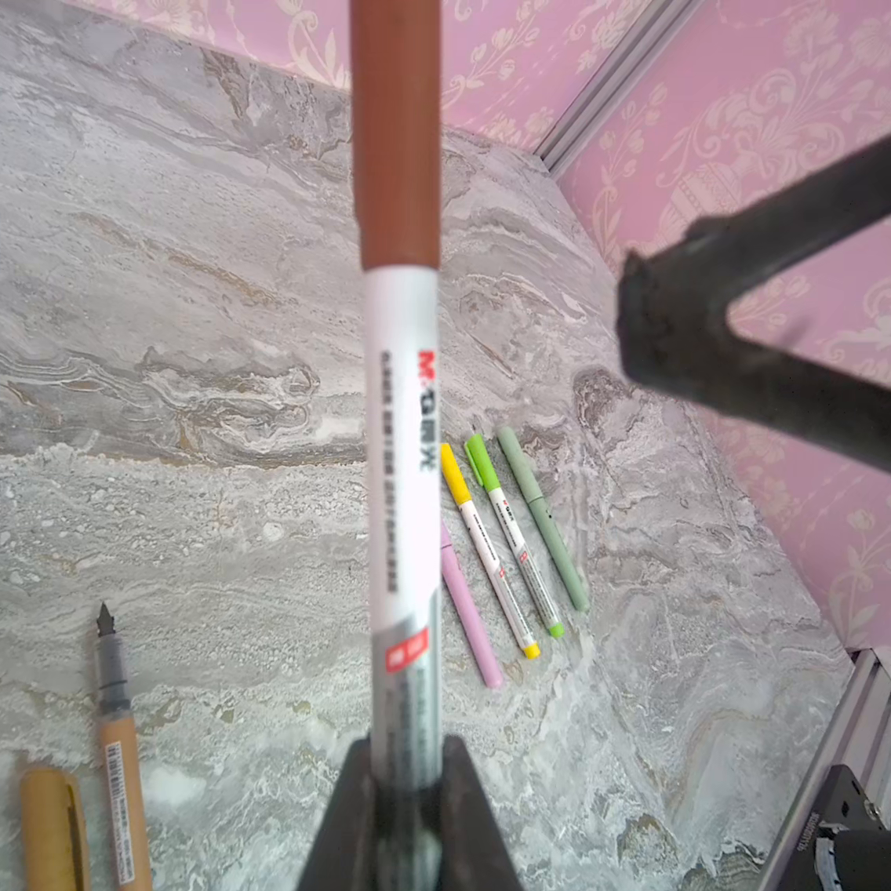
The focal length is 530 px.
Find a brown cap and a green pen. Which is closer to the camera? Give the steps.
Brown cap: pixel (398, 56), depth ≈ 6.4 cm
Green pen: pixel (534, 498), depth ≈ 39.6 cm
Depths: 6.4 < 39.6
Closer: brown cap
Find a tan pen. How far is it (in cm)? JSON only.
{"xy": [115, 717], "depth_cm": 20.1}
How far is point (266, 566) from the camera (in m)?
0.271
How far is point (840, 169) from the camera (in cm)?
7.5
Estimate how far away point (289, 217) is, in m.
0.402
